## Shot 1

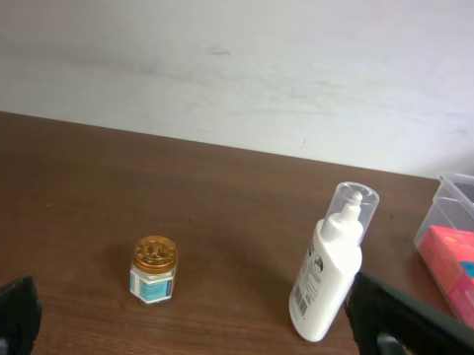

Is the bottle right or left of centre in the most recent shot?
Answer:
Right
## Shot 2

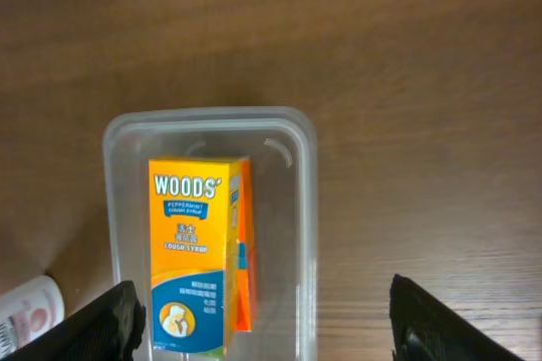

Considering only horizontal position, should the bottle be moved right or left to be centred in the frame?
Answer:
Right
